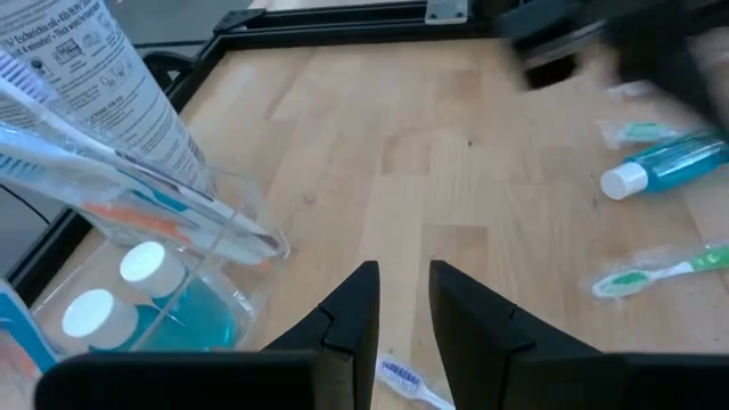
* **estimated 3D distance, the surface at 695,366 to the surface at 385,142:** 32.4 centimeters
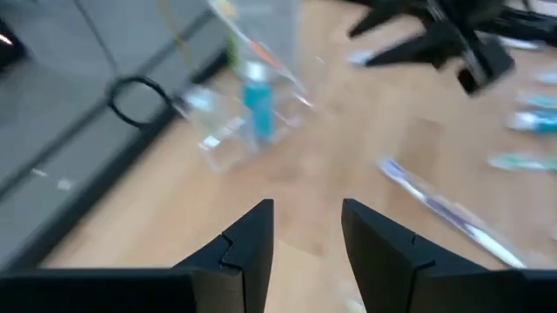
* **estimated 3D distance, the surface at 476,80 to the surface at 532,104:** 25.8 centimeters
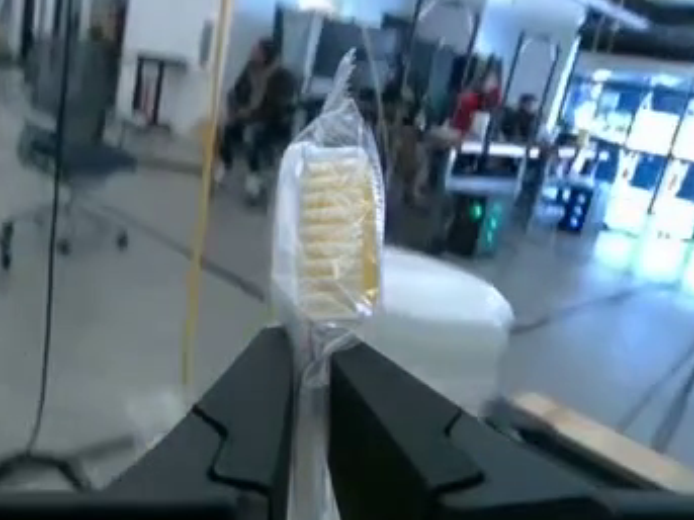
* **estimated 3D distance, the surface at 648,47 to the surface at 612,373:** 299.0 centimeters
